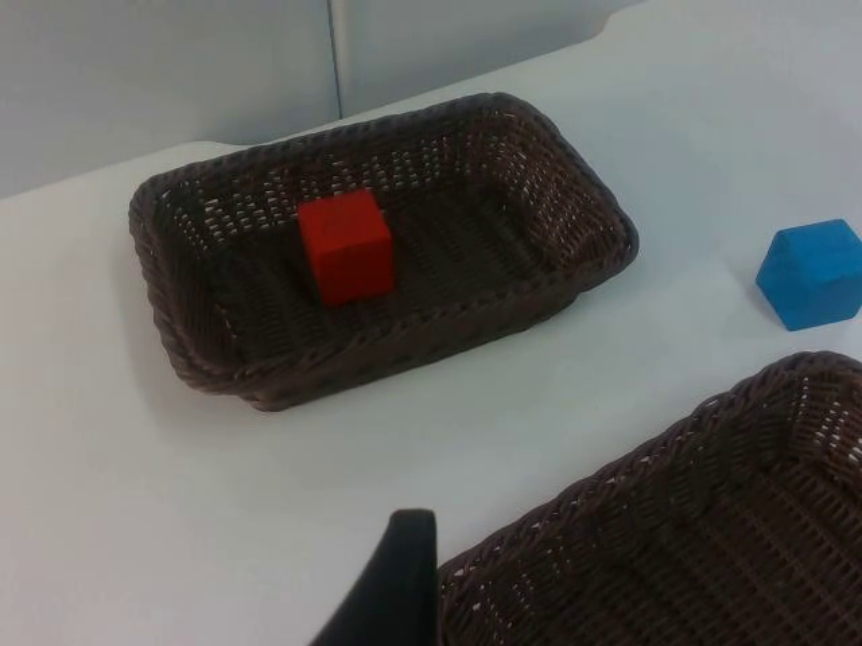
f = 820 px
<question>Which way must the blue cube located at x=810, y=276 move to reach the red cube located at x=342, y=228, left or right?</question>
<answer>left</answer>
<question>From what you can see, is the red cube located at x=342, y=228 narrow enough to fit between fingers opened to 2.1 cm? Return a boolean.</question>
<answer>false</answer>
